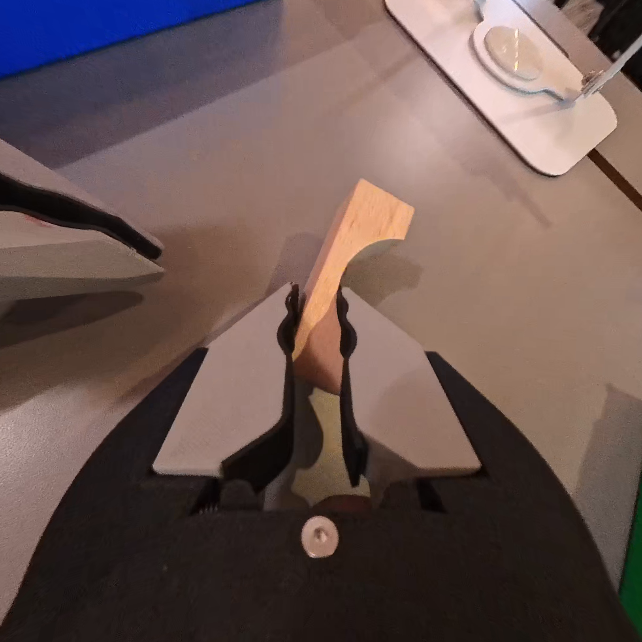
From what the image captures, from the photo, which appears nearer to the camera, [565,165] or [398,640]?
[398,640]

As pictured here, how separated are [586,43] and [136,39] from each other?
0.468 meters

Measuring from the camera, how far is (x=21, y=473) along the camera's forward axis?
121mm

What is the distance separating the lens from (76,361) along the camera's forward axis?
0.137 m

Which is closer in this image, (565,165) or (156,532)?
(156,532)

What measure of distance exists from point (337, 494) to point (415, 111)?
0.889 feet

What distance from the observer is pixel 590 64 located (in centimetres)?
34.9

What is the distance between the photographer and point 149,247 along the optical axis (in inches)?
4.99

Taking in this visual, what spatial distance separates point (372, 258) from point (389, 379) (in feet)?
0.406

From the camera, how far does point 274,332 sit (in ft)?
0.334

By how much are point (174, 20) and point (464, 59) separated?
0.238 meters

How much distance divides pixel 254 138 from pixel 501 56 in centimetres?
24.9

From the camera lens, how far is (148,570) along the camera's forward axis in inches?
1.81

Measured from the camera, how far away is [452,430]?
7.2 centimetres

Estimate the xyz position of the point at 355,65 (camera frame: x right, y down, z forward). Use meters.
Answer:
(0.026, -0.197, 0.244)

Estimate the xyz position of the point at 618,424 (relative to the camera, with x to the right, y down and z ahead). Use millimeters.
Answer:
(192, 67, 208)

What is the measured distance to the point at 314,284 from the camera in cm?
13.1

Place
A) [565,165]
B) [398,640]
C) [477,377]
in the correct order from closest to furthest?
[398,640]
[477,377]
[565,165]

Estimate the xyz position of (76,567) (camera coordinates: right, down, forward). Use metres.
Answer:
(-0.038, 0.038, 0.049)

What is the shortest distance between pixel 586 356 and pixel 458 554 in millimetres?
234

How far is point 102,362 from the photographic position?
0.456 ft

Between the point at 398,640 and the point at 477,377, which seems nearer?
the point at 398,640

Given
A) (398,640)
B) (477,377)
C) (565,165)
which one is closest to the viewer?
(398,640)
